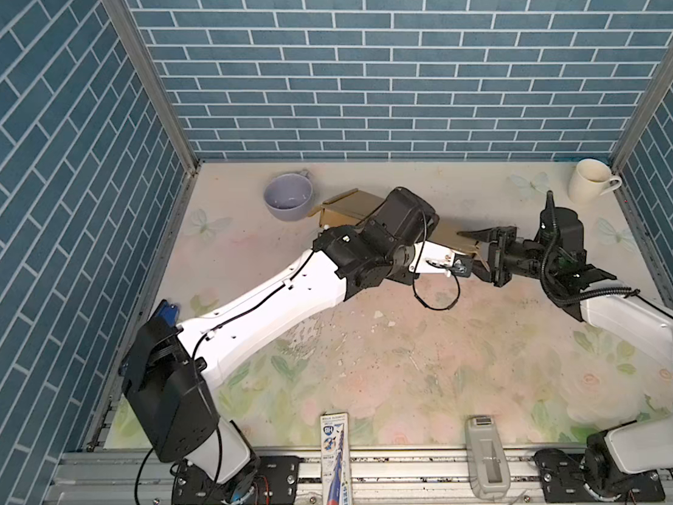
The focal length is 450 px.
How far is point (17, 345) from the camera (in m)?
0.685
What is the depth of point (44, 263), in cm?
73.7
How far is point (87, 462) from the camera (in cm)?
78.0
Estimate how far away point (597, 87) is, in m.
1.100
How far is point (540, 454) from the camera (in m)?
0.772
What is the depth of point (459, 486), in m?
0.752
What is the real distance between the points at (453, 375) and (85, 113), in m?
0.862
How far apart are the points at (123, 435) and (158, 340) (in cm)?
53.1
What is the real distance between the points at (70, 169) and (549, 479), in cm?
98.8
